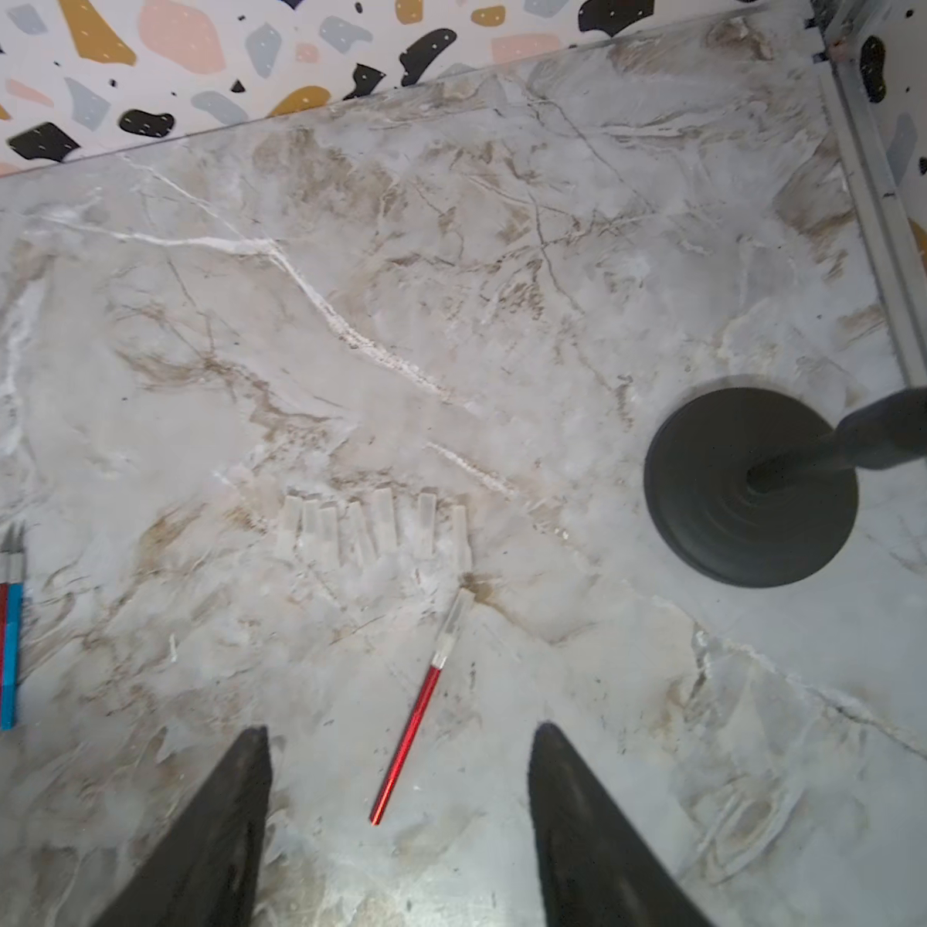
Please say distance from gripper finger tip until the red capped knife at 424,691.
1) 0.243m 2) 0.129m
1
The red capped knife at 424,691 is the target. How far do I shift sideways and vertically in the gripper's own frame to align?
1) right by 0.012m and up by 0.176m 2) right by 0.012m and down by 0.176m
2
